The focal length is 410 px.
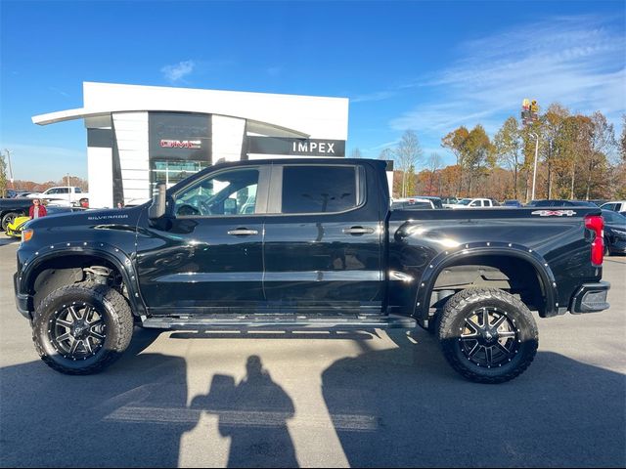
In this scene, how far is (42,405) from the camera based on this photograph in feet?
11.2

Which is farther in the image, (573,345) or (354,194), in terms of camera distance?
(573,345)

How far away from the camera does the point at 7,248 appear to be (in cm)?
1329

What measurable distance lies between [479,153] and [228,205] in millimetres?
53369

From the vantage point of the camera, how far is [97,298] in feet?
13.1

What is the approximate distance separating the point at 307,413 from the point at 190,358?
175cm

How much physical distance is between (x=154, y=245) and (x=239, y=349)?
5.17ft

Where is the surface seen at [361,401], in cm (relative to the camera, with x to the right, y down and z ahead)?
(42, 143, 356)

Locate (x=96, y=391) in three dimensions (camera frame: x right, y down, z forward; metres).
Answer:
(-1.95, 1.41, 3.72)

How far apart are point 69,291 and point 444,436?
3.61 meters

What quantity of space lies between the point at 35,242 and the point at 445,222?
401cm

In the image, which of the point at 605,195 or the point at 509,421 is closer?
the point at 509,421

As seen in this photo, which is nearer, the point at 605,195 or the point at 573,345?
the point at 573,345

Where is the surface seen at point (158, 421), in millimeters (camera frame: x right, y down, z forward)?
(-1188, 1444, 3193)

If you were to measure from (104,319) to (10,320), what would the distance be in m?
2.87

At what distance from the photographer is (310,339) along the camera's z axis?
509 centimetres

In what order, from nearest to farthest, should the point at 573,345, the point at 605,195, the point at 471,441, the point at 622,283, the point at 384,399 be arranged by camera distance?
the point at 471,441
the point at 384,399
the point at 573,345
the point at 622,283
the point at 605,195

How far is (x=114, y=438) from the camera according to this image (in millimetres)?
2965

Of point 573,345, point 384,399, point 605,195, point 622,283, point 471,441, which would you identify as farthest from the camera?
point 605,195

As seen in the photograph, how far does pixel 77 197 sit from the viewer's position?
29.2 meters

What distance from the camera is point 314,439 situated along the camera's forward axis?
9.76 feet

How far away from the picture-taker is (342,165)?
432cm

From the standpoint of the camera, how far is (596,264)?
396 centimetres
